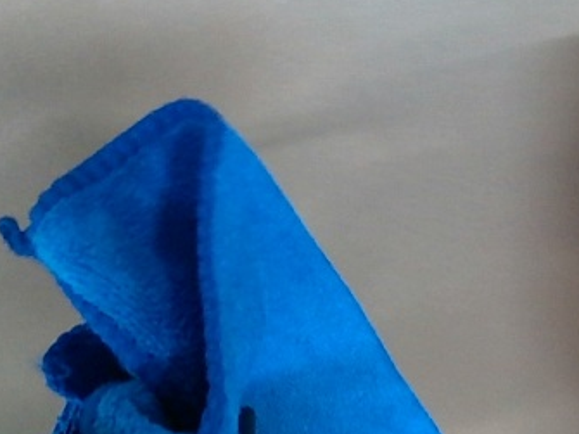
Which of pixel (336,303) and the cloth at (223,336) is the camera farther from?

pixel (336,303)

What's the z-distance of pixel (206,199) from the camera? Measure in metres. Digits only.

0.147

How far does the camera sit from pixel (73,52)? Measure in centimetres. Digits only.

23.6

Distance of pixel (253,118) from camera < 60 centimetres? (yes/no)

yes

